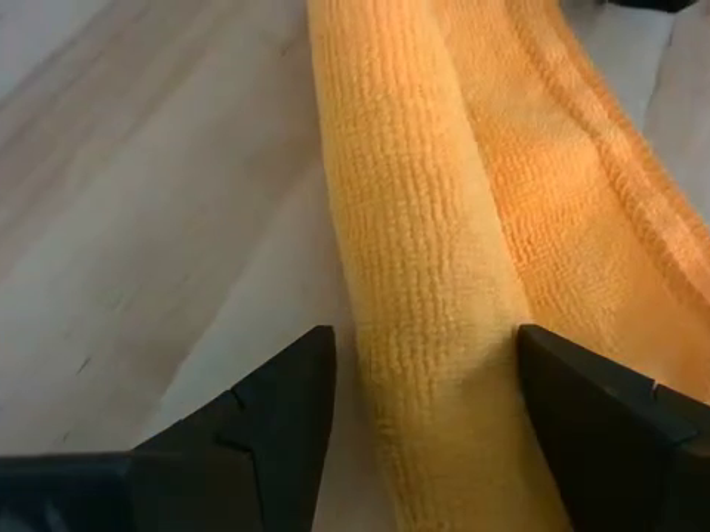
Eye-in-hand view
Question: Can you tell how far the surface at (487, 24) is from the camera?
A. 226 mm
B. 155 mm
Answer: B.

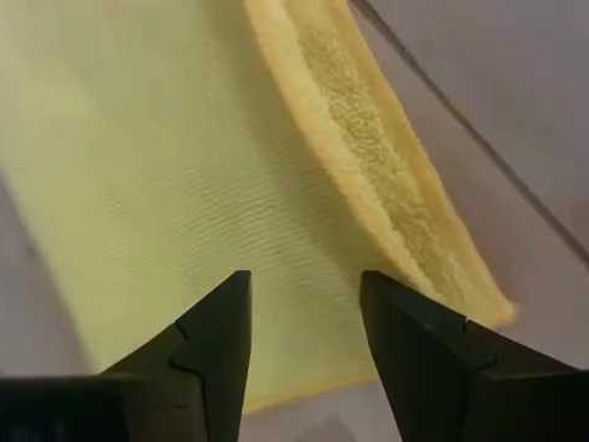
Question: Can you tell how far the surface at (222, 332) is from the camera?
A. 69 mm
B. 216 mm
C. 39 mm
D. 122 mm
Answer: A.

